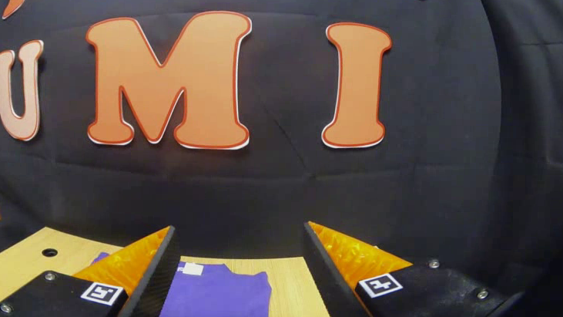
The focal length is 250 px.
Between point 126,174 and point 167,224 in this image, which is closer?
point 126,174

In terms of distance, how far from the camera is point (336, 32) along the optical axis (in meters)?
0.457

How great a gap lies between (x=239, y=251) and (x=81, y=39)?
72.0cm

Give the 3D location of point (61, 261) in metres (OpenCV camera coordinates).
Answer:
(-0.565, 0.365, 0.424)

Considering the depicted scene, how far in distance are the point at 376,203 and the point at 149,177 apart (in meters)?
0.586

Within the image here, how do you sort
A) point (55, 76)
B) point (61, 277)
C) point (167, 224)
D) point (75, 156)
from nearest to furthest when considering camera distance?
point (61, 277) → point (55, 76) → point (75, 156) → point (167, 224)

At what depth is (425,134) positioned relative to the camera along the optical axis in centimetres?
60.0

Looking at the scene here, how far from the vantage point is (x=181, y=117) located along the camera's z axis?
0.454 meters

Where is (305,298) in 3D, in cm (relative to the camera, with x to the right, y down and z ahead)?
(7.5, 37.6, 50.3)

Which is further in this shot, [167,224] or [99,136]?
[167,224]

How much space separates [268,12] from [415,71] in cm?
39.6

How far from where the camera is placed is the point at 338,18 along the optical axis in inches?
17.65

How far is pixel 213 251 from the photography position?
624 mm

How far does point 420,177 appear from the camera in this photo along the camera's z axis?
648 millimetres

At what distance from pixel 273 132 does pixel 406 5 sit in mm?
513

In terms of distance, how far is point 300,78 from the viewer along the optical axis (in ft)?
1.570

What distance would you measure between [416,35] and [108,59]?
0.732 meters

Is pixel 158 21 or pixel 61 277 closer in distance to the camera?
pixel 61 277

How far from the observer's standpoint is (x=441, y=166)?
65.1 centimetres

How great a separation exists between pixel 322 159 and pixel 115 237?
0.613m

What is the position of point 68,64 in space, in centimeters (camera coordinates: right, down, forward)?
(-46.0, -22.3, 35.5)

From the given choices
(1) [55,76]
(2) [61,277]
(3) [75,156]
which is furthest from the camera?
(3) [75,156]

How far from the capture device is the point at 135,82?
15.87 inches
